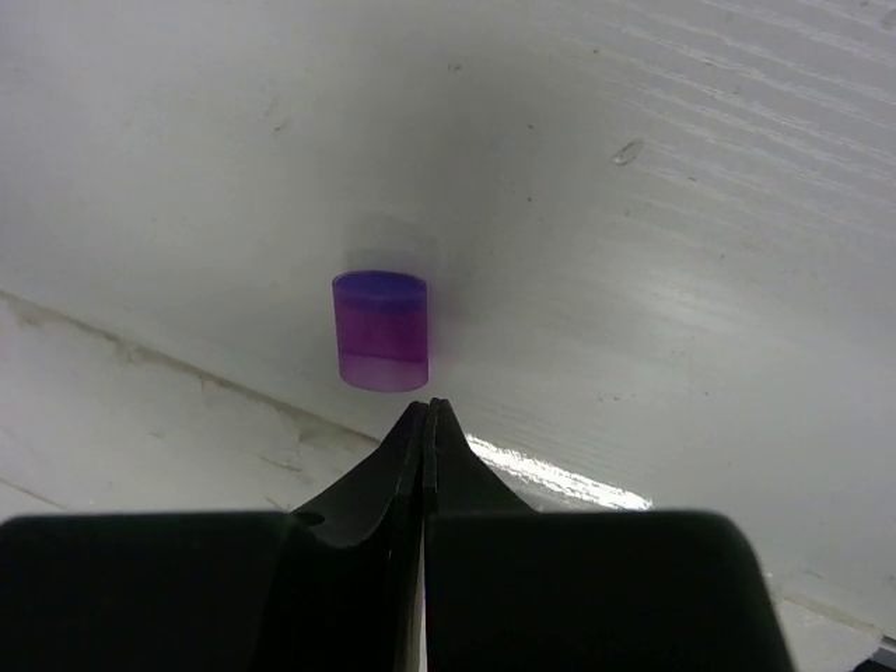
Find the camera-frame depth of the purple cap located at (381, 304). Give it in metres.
about 0.146 m

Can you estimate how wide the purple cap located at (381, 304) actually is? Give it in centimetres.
about 2.5 cm

